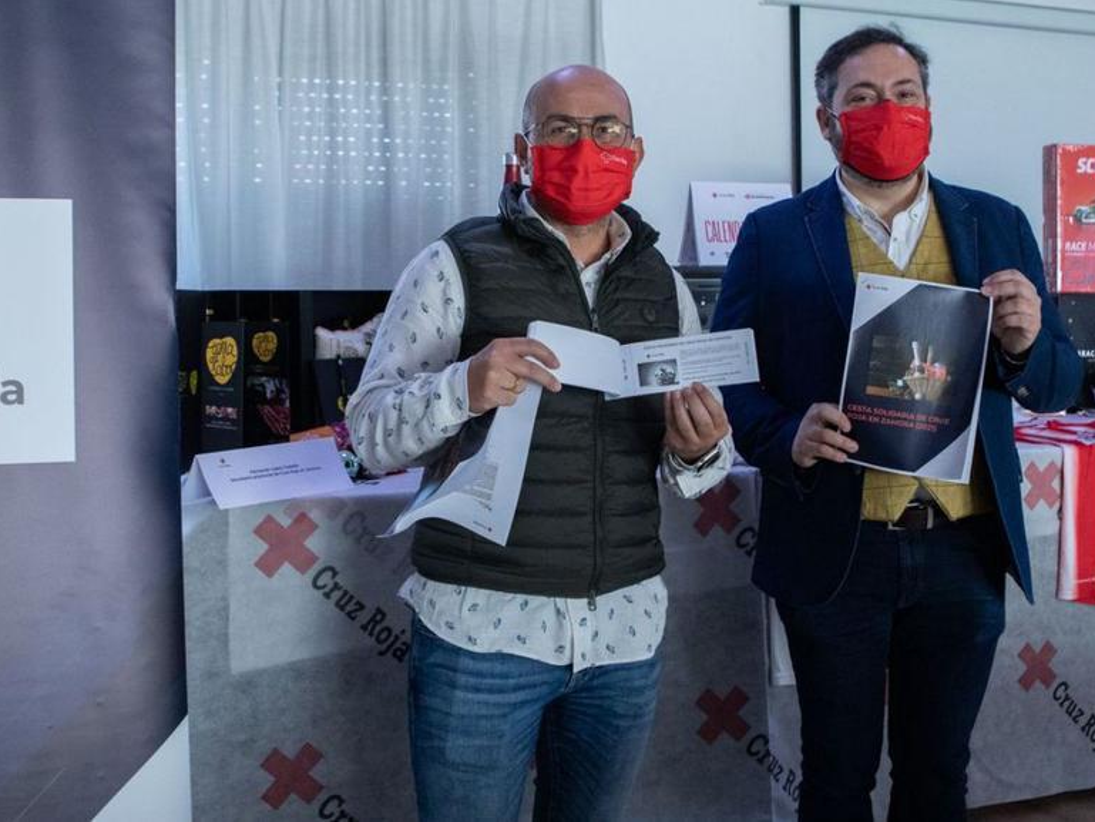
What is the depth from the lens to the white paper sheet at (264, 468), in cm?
207.2
